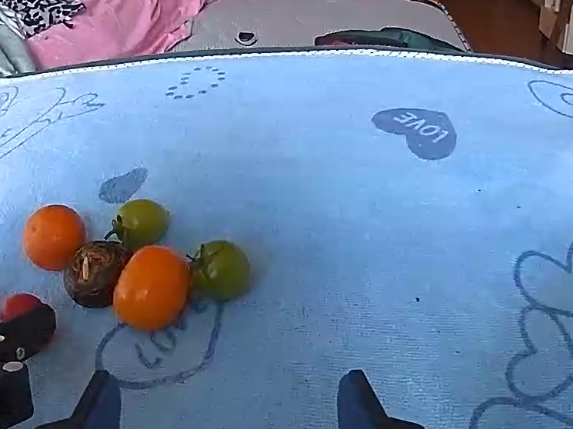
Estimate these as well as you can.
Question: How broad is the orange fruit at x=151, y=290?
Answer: Around 3.4 cm.

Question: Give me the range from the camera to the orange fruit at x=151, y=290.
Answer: Around 21.9 cm.

